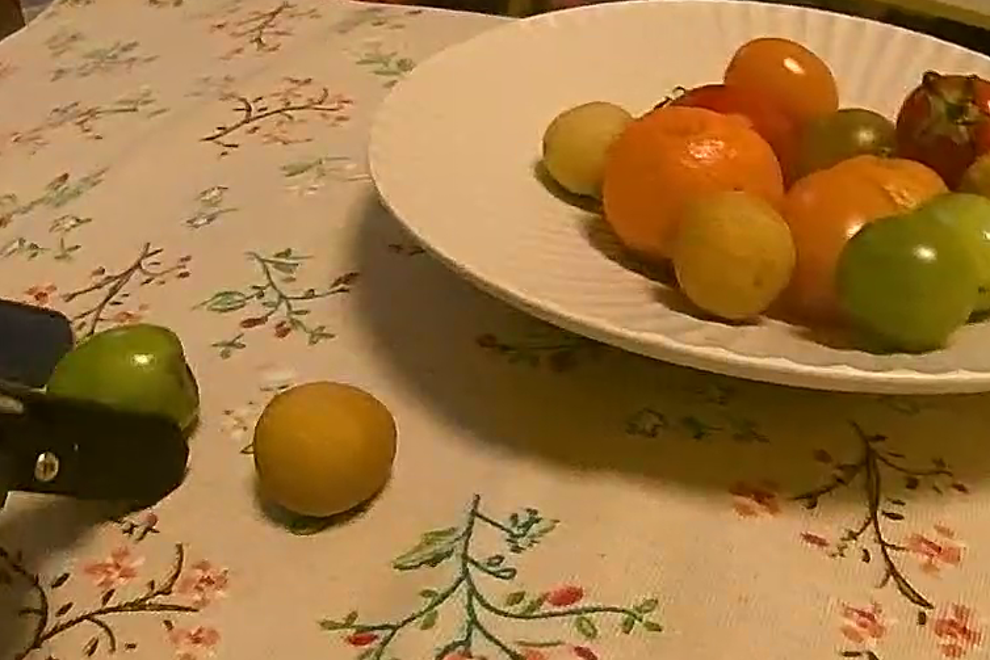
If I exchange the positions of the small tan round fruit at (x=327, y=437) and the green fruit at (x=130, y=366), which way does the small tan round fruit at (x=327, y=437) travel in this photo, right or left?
left
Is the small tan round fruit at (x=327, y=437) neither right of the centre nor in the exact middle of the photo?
yes
